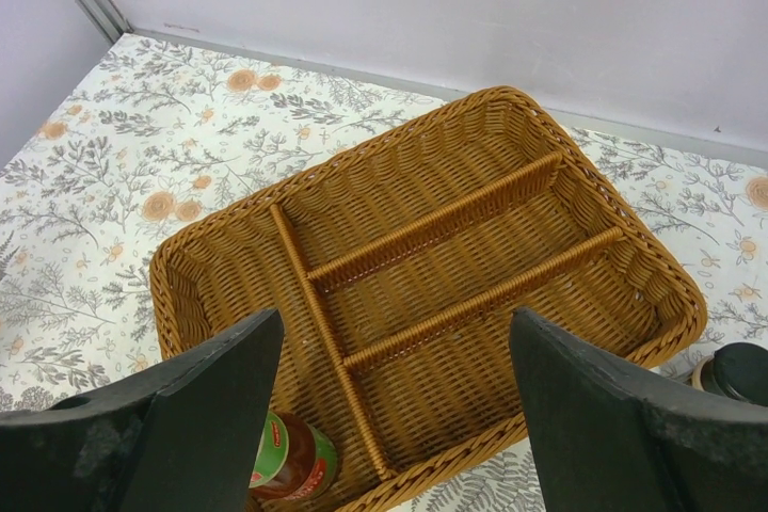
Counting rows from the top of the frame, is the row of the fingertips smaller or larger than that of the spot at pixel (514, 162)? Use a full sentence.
The row number is larger for the fingertips.
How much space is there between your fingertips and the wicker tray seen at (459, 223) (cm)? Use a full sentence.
The distance from the fingertips to the wicker tray seen at (459, 223) is 30 cm.
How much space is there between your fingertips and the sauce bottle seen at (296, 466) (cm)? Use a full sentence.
The distance from the fingertips to the sauce bottle seen at (296, 466) is 17 cm.
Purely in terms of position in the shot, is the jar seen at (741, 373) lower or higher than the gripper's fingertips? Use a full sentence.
The jar seen at (741, 373) is lower in the shot.
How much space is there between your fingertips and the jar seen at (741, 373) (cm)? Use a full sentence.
The distance from the fingertips to the jar seen at (741, 373) is 25 cm.
